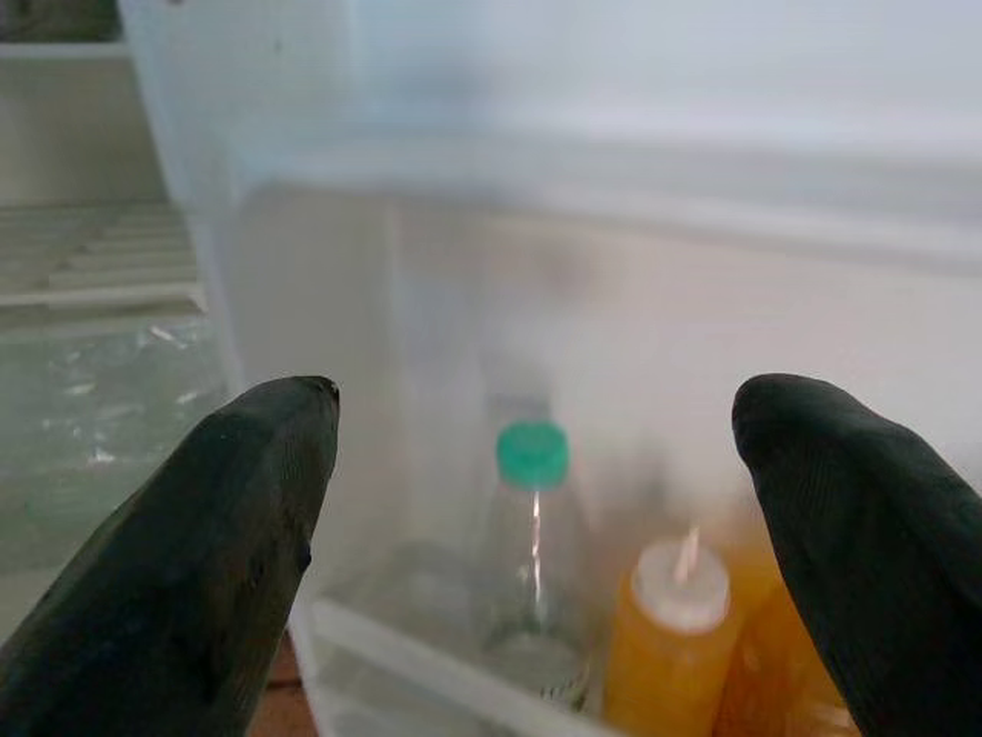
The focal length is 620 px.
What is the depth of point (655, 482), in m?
0.261
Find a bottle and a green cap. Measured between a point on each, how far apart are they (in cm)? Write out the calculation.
Bottle: at (677, 628), depth ≈ 23.4 cm
Green cap: at (533, 449), depth ≈ 23.9 cm
Difference in the image plane ≈ 8.8 cm
Depth difference = 23.9 - 23.4 = 0.5 cm
Straight-line distance = sqrt(difference in the image plane^2 + depth difference^2) = sqrt(8.8^2 + 0.5^2) = 8.8 cm
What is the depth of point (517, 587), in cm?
28.1
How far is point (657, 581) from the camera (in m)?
0.242
